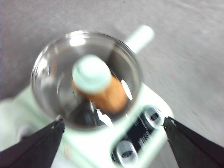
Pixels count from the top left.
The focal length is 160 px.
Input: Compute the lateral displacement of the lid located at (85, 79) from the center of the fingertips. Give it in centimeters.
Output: Left 3.6 centimetres
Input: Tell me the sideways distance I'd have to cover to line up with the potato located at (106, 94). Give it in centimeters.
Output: Left 1.2 centimetres
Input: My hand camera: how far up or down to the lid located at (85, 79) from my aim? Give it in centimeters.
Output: Up 1.0 centimetres
